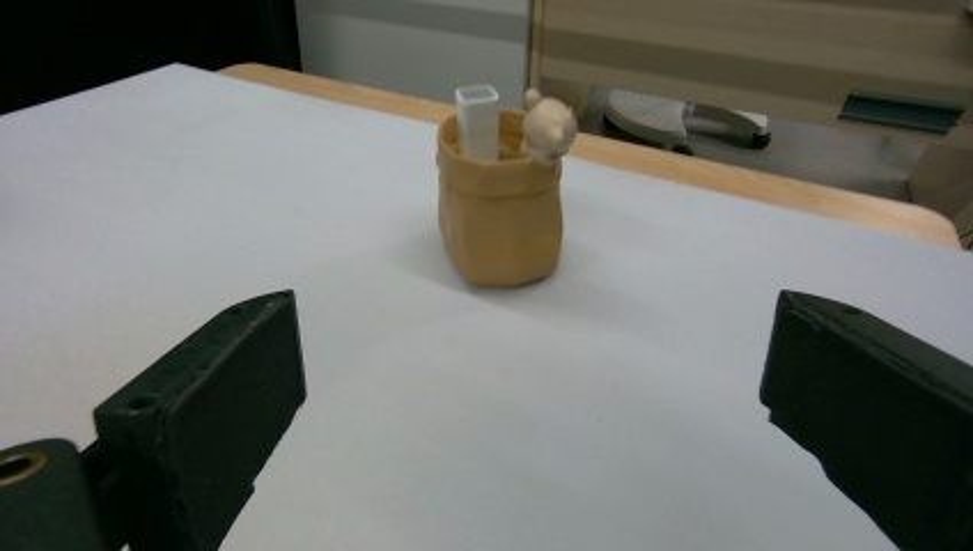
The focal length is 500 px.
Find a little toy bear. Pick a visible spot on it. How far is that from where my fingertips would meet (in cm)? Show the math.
Where the fingertips would meet: pixel (525, 304), depth ~ 11.2 cm
Little toy bear: pixel (549, 120), depth ~ 23.5 cm
Forward = object depth - fingertip depth = 23.5 - 11.2 = 12.3 cm
Right of the fingertips ~ 2.1 cm
Down from the fingertips ~ -7.9 cm
Straight-line distance = sqrt(forward**2 + right**2 + down**2) = sqrt(12.3**2 + 2.1**2 + (-7.9)**2) = 14.8 cm
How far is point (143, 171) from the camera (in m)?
0.401
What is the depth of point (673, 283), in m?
0.293
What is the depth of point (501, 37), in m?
1.458
